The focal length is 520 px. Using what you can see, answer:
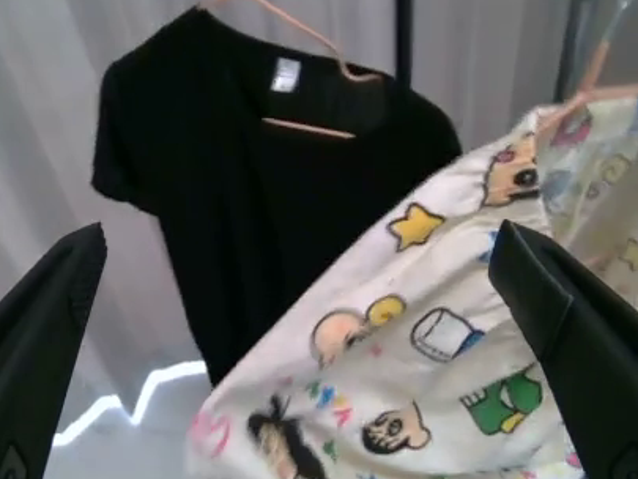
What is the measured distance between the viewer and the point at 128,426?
120.9cm

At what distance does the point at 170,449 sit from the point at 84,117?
0.786m

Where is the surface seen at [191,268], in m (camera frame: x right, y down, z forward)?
(-0.173, 0.039, 0.673)

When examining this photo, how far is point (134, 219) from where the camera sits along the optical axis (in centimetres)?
105.5

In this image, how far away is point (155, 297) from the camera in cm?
118.9

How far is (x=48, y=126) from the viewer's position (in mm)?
832

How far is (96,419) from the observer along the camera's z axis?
1206 millimetres

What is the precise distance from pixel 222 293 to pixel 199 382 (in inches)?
28.04

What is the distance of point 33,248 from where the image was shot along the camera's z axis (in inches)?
36.87

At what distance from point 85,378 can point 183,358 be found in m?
0.250

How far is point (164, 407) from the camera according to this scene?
4.100 ft

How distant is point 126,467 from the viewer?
1133 millimetres

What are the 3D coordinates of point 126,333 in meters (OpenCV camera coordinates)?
(-0.465, 0.226, 1.180)

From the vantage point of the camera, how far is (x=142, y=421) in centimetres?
121.7

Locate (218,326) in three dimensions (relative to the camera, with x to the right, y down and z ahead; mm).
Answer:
(-146, 125, 718)
